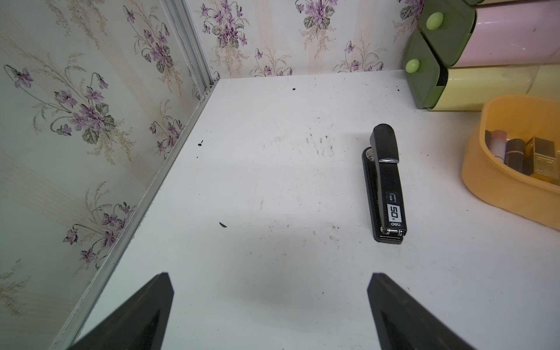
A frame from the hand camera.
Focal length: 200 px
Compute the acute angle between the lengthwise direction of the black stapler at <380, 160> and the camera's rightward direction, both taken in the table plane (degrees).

83 degrees

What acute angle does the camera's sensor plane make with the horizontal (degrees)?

38 degrees

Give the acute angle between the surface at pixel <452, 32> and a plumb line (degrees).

1 degree

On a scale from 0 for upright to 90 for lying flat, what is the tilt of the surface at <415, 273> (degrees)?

90 degrees

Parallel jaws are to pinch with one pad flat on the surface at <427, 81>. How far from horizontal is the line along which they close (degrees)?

1 degree

